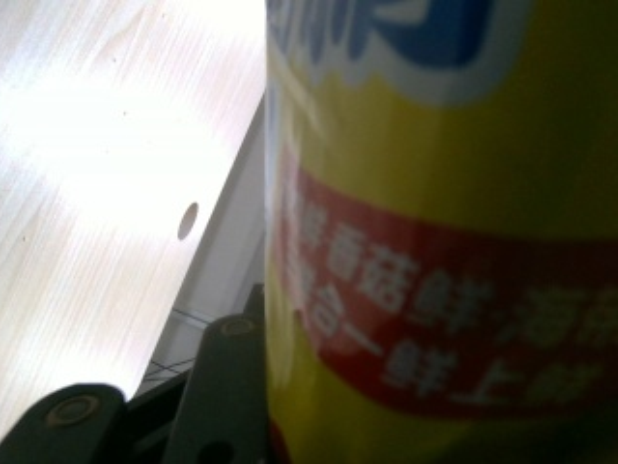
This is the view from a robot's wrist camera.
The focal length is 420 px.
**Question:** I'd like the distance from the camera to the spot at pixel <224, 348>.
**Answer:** 8.4 centimeters from the camera.

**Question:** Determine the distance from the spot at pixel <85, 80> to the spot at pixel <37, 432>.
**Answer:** Close to 24.1 centimeters.

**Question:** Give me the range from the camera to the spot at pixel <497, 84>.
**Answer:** About 4.0 centimeters.

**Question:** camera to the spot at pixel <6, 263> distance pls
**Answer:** Close to 24.7 centimeters.

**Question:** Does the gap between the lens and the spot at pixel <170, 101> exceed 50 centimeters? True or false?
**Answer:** False

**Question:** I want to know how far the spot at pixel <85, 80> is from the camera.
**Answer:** 25.5 centimeters, roughly.

